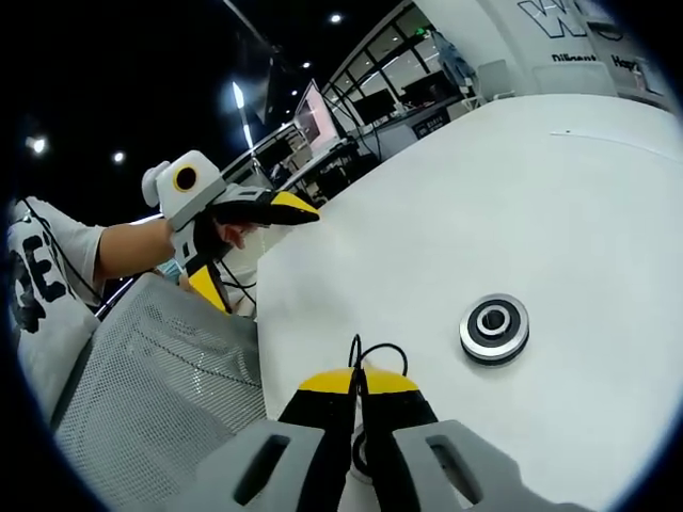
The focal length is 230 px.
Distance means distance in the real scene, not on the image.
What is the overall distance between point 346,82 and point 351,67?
1.376ft

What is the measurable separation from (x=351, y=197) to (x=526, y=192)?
15.05 inches

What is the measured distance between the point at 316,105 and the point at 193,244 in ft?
2.153

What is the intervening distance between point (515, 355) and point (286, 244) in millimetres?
489

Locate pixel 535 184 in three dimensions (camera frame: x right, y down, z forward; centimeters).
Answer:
(21.0, -8.9, 18.2)

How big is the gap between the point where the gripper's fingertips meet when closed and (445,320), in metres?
0.068

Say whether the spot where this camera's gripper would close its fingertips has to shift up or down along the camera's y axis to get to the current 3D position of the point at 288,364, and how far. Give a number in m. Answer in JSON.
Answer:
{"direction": "down", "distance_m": 0.037}

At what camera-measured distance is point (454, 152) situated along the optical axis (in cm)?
38.8

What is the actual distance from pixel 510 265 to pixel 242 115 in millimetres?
4260

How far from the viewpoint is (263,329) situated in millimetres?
274

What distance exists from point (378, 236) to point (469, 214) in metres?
0.120

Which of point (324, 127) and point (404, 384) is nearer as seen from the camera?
point (404, 384)

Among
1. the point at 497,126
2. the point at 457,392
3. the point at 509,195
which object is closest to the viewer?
the point at 457,392

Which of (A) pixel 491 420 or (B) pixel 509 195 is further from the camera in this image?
(B) pixel 509 195

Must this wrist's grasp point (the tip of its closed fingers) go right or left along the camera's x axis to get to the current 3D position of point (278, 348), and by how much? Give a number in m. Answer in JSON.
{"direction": "left", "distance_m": 0.083}

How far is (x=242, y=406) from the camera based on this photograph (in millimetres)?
171

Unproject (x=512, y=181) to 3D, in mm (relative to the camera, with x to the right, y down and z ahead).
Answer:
(196, -97, 210)

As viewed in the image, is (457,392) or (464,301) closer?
(457,392)

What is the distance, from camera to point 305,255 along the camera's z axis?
384mm

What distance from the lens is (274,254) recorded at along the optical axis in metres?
0.503

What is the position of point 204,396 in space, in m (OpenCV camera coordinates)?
(-0.142, 0.131, 0.156)

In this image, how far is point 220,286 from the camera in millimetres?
156

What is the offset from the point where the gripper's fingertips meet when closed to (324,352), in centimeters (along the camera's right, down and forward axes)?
(-2.6, 1.7, 5.9)

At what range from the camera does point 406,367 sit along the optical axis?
0.133 meters

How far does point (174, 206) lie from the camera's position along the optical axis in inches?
6.62

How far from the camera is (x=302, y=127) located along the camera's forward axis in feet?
2.682

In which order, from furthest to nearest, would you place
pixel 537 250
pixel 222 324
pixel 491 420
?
1. pixel 222 324
2. pixel 537 250
3. pixel 491 420
